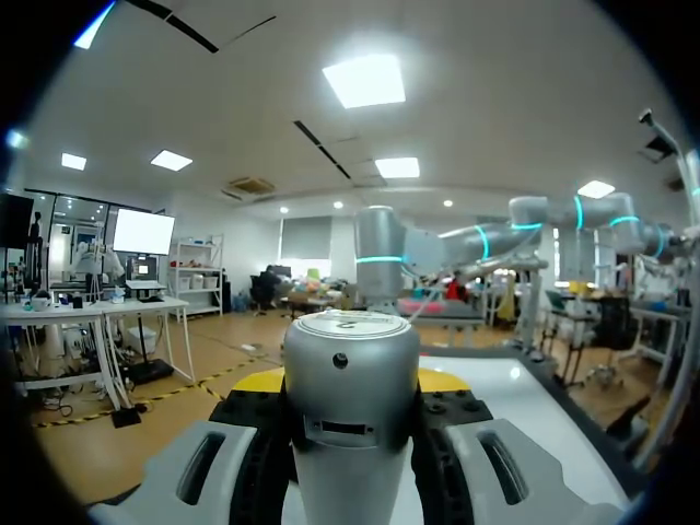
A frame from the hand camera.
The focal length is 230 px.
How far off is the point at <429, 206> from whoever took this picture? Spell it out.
Four hundred fifty-five centimetres
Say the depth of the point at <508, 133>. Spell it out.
One hundred eighty-eight centimetres
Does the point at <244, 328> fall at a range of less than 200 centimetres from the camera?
No
